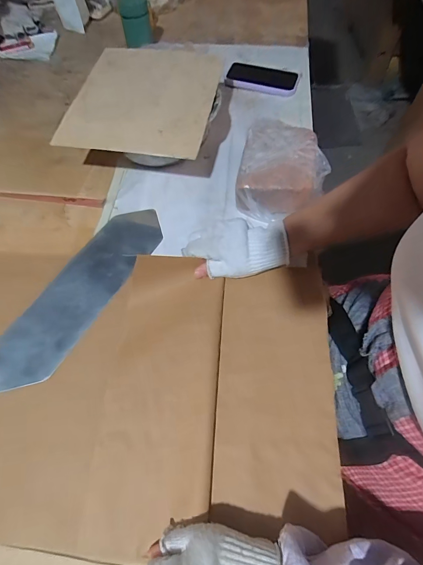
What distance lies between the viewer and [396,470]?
31.6cm

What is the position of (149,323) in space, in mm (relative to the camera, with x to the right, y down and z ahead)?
(-84, 58, 395)

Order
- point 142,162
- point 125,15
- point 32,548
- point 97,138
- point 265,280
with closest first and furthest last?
1. point 32,548
2. point 265,280
3. point 97,138
4. point 142,162
5. point 125,15

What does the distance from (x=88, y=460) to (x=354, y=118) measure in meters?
2.04

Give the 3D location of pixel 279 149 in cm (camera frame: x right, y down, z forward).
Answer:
(10.5, -20.5, 51.3)

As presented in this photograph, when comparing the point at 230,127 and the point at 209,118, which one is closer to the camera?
the point at 209,118

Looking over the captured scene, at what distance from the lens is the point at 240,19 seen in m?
0.92

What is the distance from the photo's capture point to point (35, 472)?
306mm

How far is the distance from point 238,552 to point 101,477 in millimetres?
161

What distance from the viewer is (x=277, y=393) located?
355 mm

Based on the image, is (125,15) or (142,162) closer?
(142,162)

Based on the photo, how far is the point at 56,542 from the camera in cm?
27.8

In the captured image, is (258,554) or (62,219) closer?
(258,554)

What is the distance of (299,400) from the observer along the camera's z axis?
35.2 cm

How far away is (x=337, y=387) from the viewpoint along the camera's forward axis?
0.35m

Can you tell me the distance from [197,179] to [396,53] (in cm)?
173.3

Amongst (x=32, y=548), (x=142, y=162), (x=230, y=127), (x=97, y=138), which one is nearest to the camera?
(x=32, y=548)

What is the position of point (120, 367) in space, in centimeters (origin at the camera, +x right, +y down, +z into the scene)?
(-11.3, 10.8, 35.9)

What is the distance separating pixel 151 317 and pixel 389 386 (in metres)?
0.28

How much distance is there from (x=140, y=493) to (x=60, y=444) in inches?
4.22

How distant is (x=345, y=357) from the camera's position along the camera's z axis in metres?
0.37

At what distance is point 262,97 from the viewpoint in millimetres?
698

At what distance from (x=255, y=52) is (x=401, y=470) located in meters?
0.86
